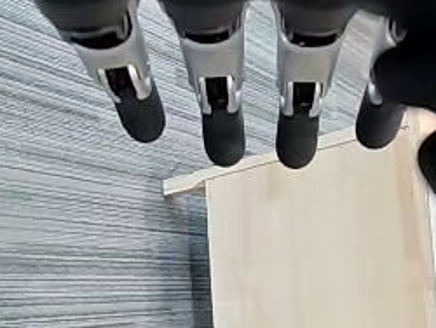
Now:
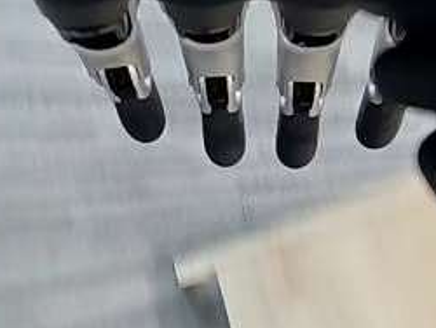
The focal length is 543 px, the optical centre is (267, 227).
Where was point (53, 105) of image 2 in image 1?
hidden
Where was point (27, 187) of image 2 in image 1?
[73, 77]
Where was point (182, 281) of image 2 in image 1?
[168, 189]
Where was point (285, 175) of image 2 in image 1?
hidden
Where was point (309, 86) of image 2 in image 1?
on the gripper
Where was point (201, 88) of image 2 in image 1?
on the gripper
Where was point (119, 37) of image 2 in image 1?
on the gripper
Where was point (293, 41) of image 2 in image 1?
on the gripper
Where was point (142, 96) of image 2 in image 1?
on the gripper
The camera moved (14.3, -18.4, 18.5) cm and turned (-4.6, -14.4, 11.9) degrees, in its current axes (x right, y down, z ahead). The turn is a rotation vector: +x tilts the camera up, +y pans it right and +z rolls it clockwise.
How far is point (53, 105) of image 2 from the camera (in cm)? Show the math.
Match in image 1: hidden, so can't triangulate
Depth ≈ 62.4 cm
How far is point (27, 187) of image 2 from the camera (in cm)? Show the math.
Match in image 1: (73, 77)
Lens distortion: small
Without the rotation = (73, 77) rotated by (4.6, 14.4, -11.9) degrees = (184, 68)
Shift in x = 184 − 27 = 157 px
Pixels from centre = 184 − 267 = -83 px
Depth = (focal length × move right − pixels from centre × move ahead) / shift = (543 × 14.3 − (-83) × 18.5) / 157 = (7764.9 − (-1535.5)) / 157 = 9300.4 / 157 = 59.2 cm
